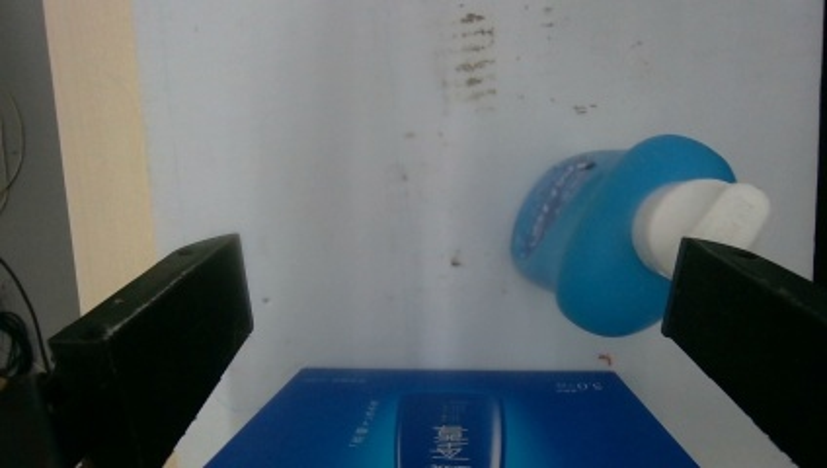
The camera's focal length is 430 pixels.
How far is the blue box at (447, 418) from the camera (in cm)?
26.1
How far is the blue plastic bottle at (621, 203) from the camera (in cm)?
16.6
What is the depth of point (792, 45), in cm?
28.7
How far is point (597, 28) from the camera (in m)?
0.297
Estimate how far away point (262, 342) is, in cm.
34.3
